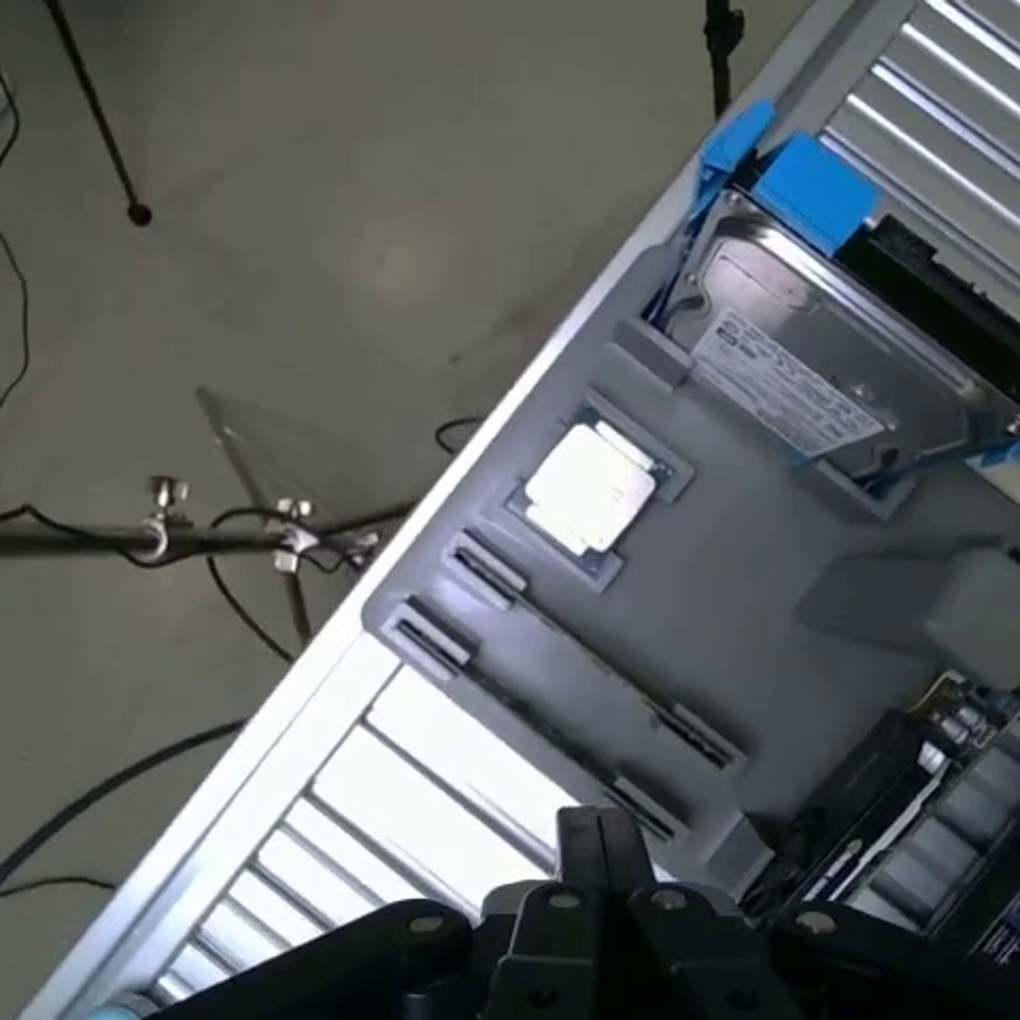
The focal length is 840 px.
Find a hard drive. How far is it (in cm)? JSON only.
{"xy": [797, 345], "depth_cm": 24.7}
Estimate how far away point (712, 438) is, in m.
0.353
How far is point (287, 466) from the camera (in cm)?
123.0
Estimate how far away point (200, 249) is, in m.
1.252
